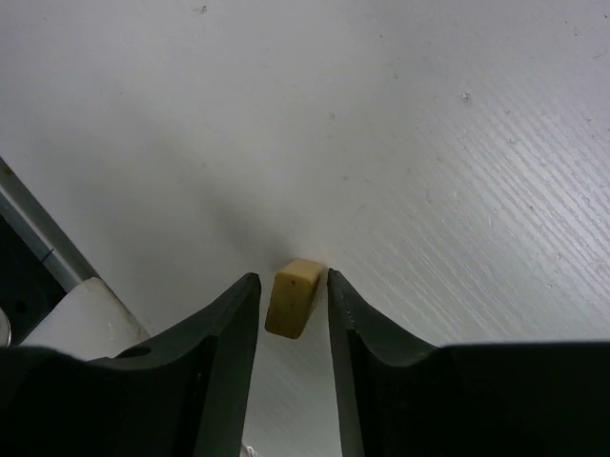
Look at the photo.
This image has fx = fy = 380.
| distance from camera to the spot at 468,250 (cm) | 14.1 |
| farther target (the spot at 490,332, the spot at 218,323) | spot at 490,332 |
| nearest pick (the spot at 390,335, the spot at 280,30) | spot at 390,335 |
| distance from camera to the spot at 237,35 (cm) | 15.0 |
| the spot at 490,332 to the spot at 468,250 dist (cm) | 3.2 |
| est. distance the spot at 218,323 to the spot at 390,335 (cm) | 4.1 |
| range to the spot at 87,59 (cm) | 16.1 |
